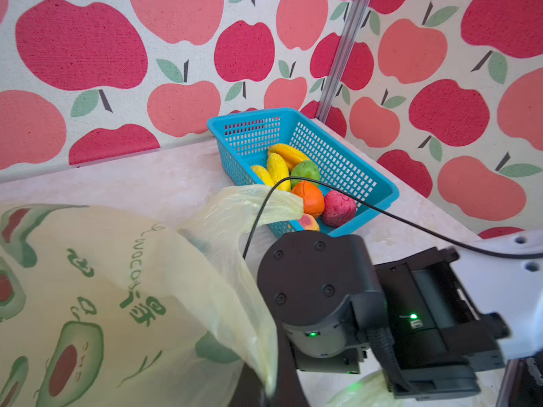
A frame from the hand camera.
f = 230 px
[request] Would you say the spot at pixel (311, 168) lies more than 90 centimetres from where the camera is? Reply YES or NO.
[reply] NO
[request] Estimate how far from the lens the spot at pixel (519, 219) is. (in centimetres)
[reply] 55.7
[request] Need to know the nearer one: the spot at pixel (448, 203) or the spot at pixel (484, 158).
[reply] spot at pixel (484, 158)
